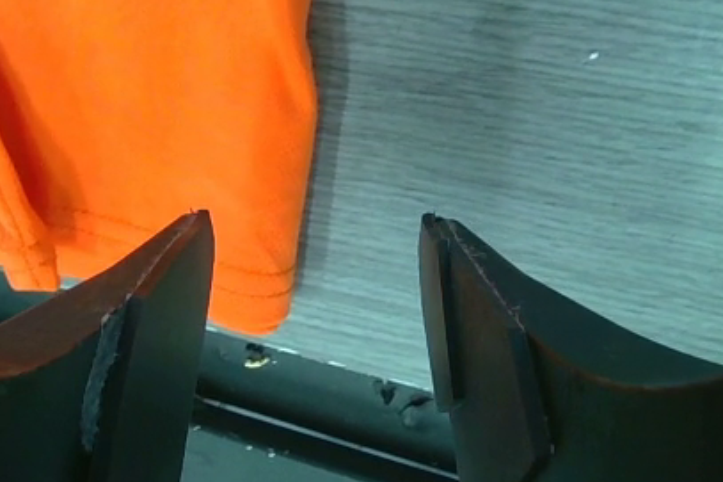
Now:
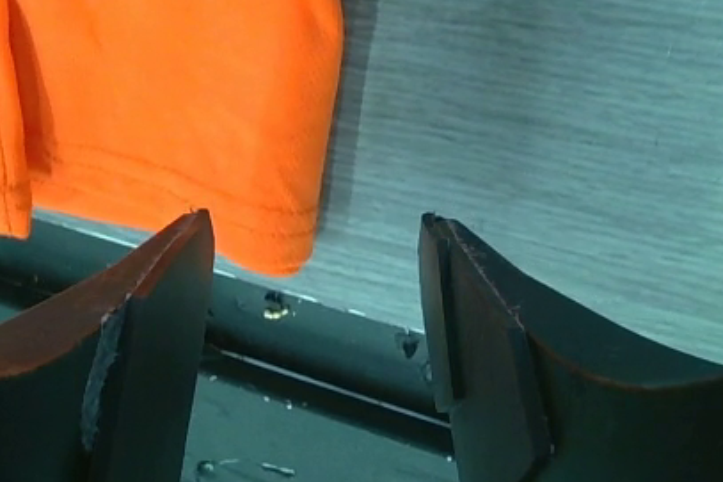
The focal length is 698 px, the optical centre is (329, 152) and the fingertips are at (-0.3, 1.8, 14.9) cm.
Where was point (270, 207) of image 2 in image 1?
[249, 271]
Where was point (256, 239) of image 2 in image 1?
[237, 300]
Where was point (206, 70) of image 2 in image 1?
[186, 137]
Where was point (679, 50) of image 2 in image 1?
[631, 119]
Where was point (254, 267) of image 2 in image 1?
[235, 325]
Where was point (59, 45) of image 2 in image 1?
[45, 113]
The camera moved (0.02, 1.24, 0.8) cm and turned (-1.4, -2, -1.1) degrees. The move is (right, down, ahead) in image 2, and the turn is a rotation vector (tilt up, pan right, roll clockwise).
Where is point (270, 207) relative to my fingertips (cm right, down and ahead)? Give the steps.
Match in image 1: (249, 271)
Lens distortion: small
Corrected for the turn = (249, 271) rotated by (1.4, 2, 1.1) degrees = (272, 252)
Shift in y = 252 − 207 = 45 px
Pixels from centre = 252 − 152 = 100 px
Depth = (focal length × move down − pixels from centre × move ahead) ÷ shift = (698 × 1.24 − 100 × 0.8) ÷ 45 = (865.52 − 80) ÷ 45 = 785.52 ÷ 45 = 17.5 cm
Right of the camera = (x − centre x) × depth ÷ focal length = (270 − 329) × 17.5 ÷ 698 = -1.5 cm
Down from the camera = (y − centre y) × depth ÷ focal length = (207 − 152) × 17.5 ÷ 698 = 1.4 cm
From the fingertips = (right, down, depth) − fingertips = (-1.5, 1.4, 17.5) − (-0.3, 1.8, 14.9) = (-1.2, -0.4, 2.6) cm
Between the fingers? no
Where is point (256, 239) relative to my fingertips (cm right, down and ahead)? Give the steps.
Match in image 1: (237, 300)
Lens distortion: small
Corrected for the turn = (237, 300) rotated by (1.4, 2, 1.1) degrees = (259, 280)
Shift in y = 280 − 239 = 41 px
Pixels from centre = 280 − 152 = 128 px
Depth = (focal length × move down − pixels from centre × move ahead) ÷ shift = (698 × 1.24 − 128 × 0.8) ÷ 41 = (865.52 − 102.4) ÷ 41 = 763.12 ÷ 41 = 18.6 cm
Right of the camera = (x − centre x) × depth ÷ focal length = (256 − 329) × 18.6 ÷ 698 = -1.9 cm
Down from the camera = (y − centre y) × depth ÷ focal length = (239 − 152) × 18.6 ÷ 698 = 2.3 cm
From the fingertips = (right, down, depth) − fingertips = (-1.9, 2.3, 18.6) − (-0.3, 1.8, 14.9) = (-1.6, 0.5, 3.7) cm
Between the fingers? no
